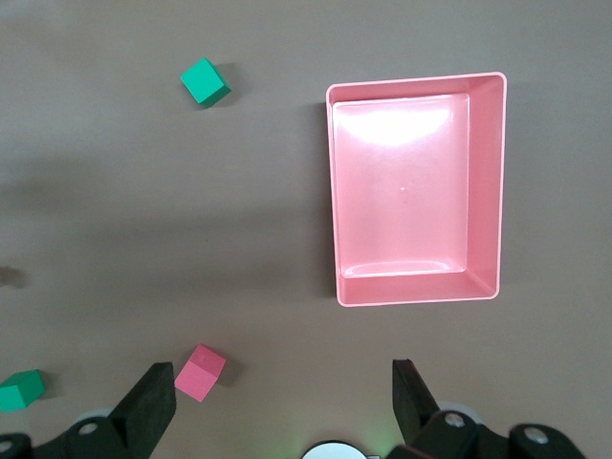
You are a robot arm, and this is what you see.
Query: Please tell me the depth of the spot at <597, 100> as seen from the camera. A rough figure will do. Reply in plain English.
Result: In camera coordinates, the spot at <597, 100> has a depth of 579 mm.
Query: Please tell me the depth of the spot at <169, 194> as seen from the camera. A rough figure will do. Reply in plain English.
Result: In camera coordinates, the spot at <169, 194> has a depth of 638 mm.
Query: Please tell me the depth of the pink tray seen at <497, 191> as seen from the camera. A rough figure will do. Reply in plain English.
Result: In camera coordinates, the pink tray seen at <497, 191> has a depth of 528 mm.
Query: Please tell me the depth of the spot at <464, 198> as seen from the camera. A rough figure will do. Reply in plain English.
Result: In camera coordinates, the spot at <464, 198> has a depth of 619 mm.
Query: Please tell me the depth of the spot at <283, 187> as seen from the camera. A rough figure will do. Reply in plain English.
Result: In camera coordinates, the spot at <283, 187> has a depth of 629 mm.
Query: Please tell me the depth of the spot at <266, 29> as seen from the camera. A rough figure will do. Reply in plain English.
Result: In camera coordinates, the spot at <266, 29> has a depth of 575 mm.
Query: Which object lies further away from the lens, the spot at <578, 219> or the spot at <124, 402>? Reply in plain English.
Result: Checking the spot at <578, 219> against the spot at <124, 402>, the farther from the camera turns out to be the spot at <578, 219>.
